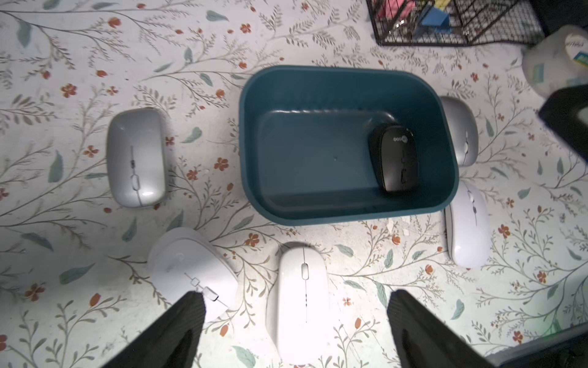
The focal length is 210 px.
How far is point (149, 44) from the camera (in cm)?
27.6
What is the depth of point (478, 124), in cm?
34.3
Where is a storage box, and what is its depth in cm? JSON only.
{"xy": [343, 207], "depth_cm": 26.7}
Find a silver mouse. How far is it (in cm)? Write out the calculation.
Location: (136, 158)
Edge pixels: (132, 109), (140, 207)
Size in pixels = √((140 - 132)² + (207 - 109)²) = 98 px
Real size ≈ 10.6 cm
Distance from the camera = focal length × real size / size in pixels = 210 × 10.6 / 98 = 22.7 cm
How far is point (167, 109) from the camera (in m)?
0.262
